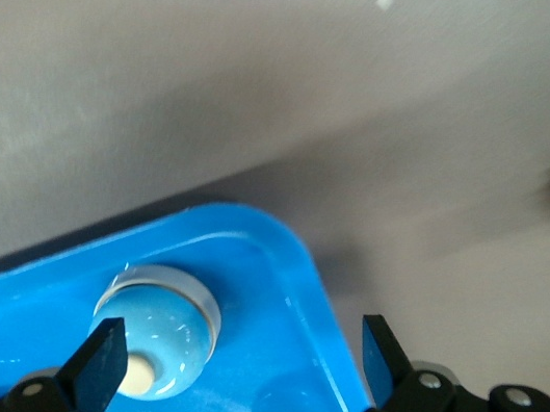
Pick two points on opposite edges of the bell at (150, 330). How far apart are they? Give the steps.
Real size ≈ 6.3 cm
Edges: (100, 298), (204, 365)
Size in the image = √((204 − 100)² + (365 − 298)²) = 124 px
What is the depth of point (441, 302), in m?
0.20
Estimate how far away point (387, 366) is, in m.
0.12
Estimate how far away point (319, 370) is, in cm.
22.3
